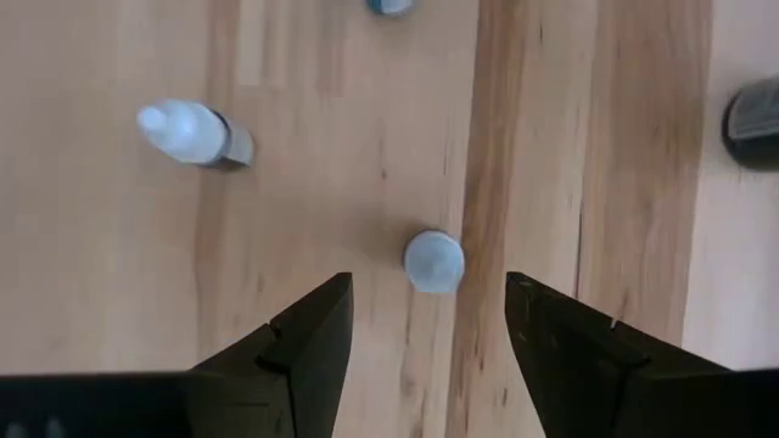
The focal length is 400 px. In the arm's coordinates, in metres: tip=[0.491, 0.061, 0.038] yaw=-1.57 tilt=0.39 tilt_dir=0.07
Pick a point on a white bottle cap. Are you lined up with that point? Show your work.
White bottle cap: at (433, 257)
Where the gripper would land: (430, 287)
Gap right in the image ≈ 0.001 m
Gap up in the image ≈ 0.008 m
Image right, in the arm's axes = (cos(yaw), sin(yaw)) = (cos(-1.57), sin(-1.57)) = (0.001, -1.000)
Image up, in the arm's axes = (-sin(yaw), cos(yaw)) = (1.000, 0.001)
Move = gap right × image right + gap up × image up = 0.001 × (0.001, -1.000) + 0.008 × (1.000, 0.001) = (0.008, -0.001) m
Target = tip + move = (0.491, 0.061) + (0.008, -0.001) = (0.499, 0.060) m
Length of the move = √(0.008² + (-0.001)²) = 0.008 m
Lined up (within 0.02 m)? 0.008 < 0.02, so yes
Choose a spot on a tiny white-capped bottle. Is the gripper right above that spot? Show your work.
Tiny white-capped bottle: at (188, 129)
Where the gripper would land: (430, 287)
Gap right in the image ≈ -0.067 m
Gap up in the image ≈ 0.043 m
Image right, in the arm's axes = (cos(yaw), sin(yaw)) = (cos(-1.57), sin(-1.57)) = (0.001, -1.000)
Image up, in the arm's axes = (-sin(yaw), cos(yaw)) = (1.000, 0.001)
Move = gap right × image right + gap up × image up = -0.067 × (0.001, -1.000) + 0.043 × (1.000, 0.001) = (0.043, 0.067) m
Target = tip + move = (0.491, 0.061) + (0.043, 0.067) = (0.534, 0.128) m
Length of the move = √(0.043² + 0.067²) = 0.080 m
Lined up (within 0.02 m)? 0.080 ≥ 0.02, so no
